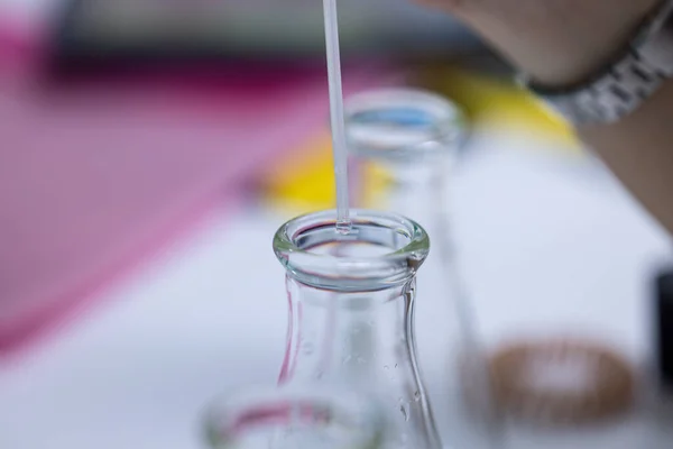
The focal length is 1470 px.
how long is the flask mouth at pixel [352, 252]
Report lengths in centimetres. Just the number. 3.5
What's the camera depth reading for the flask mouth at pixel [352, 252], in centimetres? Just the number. 34.0
